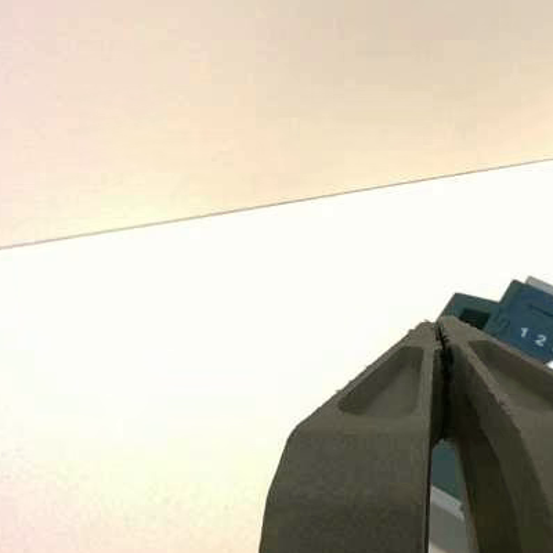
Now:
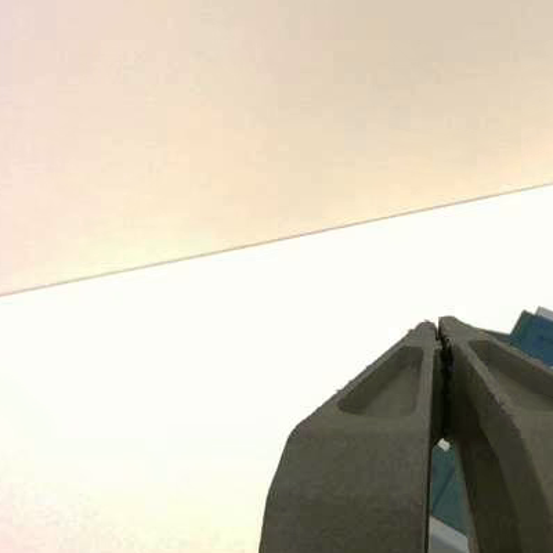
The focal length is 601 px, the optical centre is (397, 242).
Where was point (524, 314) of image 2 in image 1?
[514, 283]
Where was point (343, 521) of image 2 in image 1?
on the gripper
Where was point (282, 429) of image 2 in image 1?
[269, 391]
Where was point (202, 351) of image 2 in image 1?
[190, 314]
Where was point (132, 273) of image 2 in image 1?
[120, 235]
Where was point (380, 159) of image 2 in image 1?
[375, 128]
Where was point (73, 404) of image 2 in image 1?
[59, 362]
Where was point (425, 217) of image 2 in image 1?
[417, 189]
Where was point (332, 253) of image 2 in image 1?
[323, 222]
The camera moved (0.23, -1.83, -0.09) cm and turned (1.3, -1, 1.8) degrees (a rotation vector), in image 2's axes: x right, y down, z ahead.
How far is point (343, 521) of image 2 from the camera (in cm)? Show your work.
In image 1: it moves with the camera, so can't triangulate
Depth ≈ 6.9 cm
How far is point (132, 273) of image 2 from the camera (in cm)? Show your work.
In image 1: (120, 235)
Lens distortion: small
Corrected for the turn = (120, 235) rotated by (-1.3, 1, -1.8) degrees = (133, 257)
Shift in y = 257 - 273 = -16 px
Pixels from centre = 257 - 242 = 15 px
Depth = (focal length * move down - pixels from centre * move ahead) / shift = (601 * (-1.83) - 15 * (-0.09)) / (-16) = (-1099.83 - (-1.35)) / (-16) = -1098.48 / (-16) = 68.7 cm
